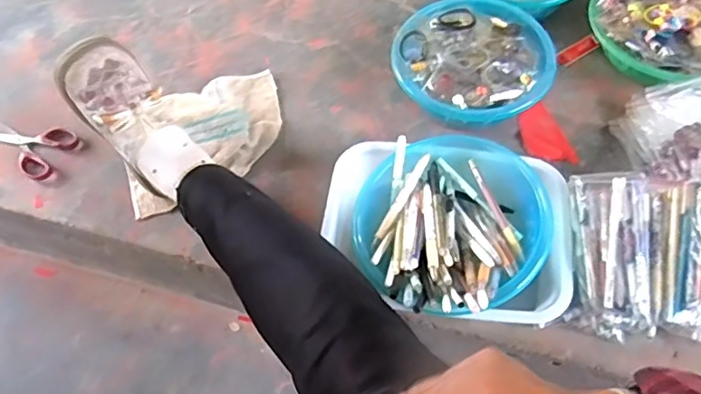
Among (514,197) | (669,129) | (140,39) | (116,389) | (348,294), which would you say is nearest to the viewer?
(348,294)

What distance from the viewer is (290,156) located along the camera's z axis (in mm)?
814

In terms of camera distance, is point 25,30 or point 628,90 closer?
point 628,90

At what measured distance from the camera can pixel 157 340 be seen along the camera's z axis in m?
0.870

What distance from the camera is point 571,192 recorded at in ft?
2.150

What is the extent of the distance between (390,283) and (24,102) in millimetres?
641

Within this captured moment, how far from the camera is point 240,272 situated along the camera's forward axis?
0.610m

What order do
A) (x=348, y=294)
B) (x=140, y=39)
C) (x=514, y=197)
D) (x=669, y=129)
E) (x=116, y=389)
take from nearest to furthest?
(x=348, y=294)
(x=514, y=197)
(x=669, y=129)
(x=116, y=389)
(x=140, y=39)

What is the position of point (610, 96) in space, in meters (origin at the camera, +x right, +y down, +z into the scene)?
(0.389, -0.150, 0.829)

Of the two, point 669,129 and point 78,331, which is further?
point 78,331

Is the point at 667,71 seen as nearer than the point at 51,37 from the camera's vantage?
Yes

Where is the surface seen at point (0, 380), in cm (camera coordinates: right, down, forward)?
(-50.2, 26.4, 83.6)

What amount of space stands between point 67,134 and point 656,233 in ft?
2.573

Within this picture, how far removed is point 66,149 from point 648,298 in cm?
77.8

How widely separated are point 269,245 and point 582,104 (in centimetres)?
53.8

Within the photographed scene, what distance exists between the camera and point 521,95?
77.0cm

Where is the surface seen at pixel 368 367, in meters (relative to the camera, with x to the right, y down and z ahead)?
(0.016, 0.151, 0.501)

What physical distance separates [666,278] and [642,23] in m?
0.385

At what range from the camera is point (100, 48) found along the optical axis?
2.034ft

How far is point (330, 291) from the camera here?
55.0cm

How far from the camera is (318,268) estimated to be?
57.5 cm

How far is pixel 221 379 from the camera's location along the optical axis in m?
0.835

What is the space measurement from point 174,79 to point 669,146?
28.57 inches
